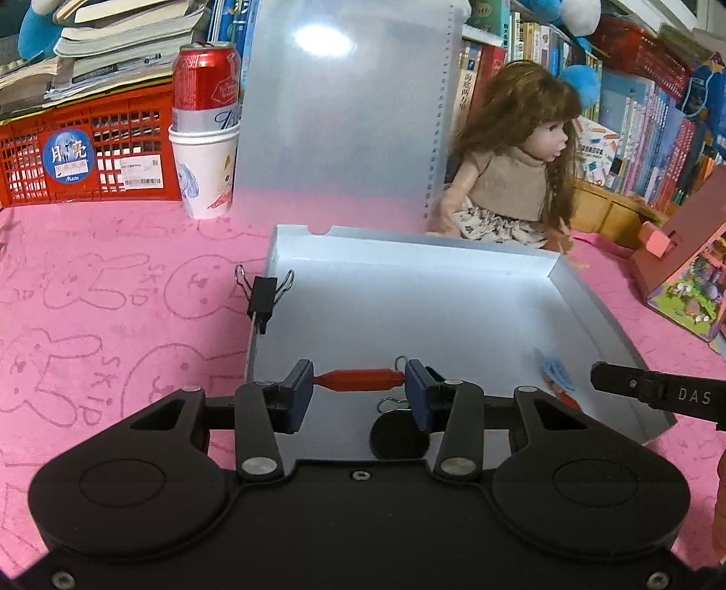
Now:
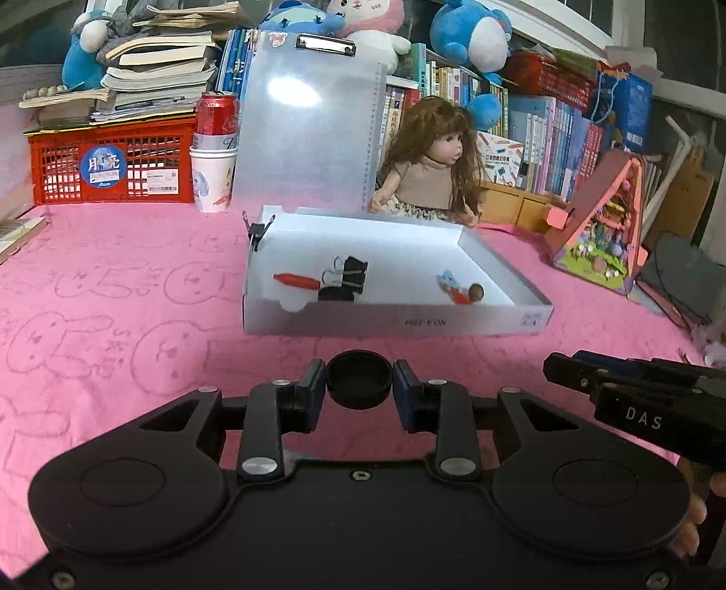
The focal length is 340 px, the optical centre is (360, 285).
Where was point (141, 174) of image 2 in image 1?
[113, 163]
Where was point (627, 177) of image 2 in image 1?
out of view
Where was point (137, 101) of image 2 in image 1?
[98, 67]
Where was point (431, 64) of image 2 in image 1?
[515, 16]
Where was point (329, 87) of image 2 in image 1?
[377, 38]
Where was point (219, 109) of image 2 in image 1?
[207, 70]
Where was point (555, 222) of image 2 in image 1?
[654, 248]
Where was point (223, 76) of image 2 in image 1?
[218, 20]
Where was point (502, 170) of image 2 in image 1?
[593, 165]
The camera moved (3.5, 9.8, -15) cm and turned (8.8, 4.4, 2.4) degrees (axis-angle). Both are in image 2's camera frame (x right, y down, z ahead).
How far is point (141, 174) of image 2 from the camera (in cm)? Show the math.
Same point in image 1: (113, 163)
Lens distortion: too large to triangulate
Depth ≈ 45.8 cm
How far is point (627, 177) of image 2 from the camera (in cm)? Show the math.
Same point in image 1: out of view, so can't triangulate
Depth ≈ 41.0 cm
